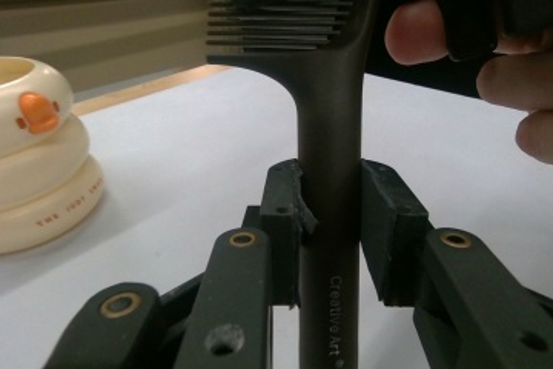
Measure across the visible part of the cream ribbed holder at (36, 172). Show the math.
Physical size ≈ 11.6 cm
Edge pixels: (36, 60), (36, 245)
Size in the image = 245 − 60 = 185 px
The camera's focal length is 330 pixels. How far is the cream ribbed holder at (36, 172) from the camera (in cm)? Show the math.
Depth = focal length × physical size ÷ size in the image = 330 × 11.6 ÷ 185 = 20.7 cm
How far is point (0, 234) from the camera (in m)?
0.197
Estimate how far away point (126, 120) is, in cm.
37.1
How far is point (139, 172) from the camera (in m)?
0.288
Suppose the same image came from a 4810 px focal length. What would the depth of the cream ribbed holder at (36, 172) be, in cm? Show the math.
Depth = focal length × physical size ÷ size in the image = 4810 × 11.6 ÷ 185 = 301.6 cm
